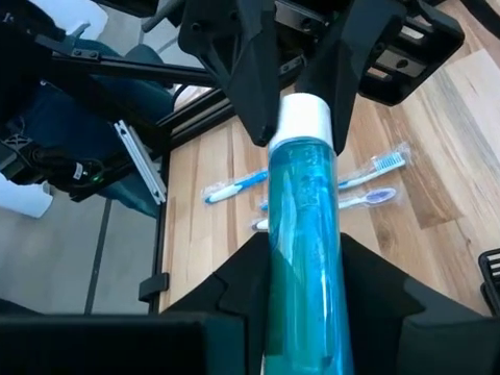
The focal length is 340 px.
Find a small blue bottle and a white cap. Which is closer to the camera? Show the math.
Small blue bottle: pixel (307, 345), depth: about 7.5 cm
White cap: pixel (303, 107), depth: about 11.2 cm
Comparison: 7.5 < 11.2
Closer: small blue bottle
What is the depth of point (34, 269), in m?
2.395
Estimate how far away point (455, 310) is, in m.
0.060
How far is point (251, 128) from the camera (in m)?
0.120
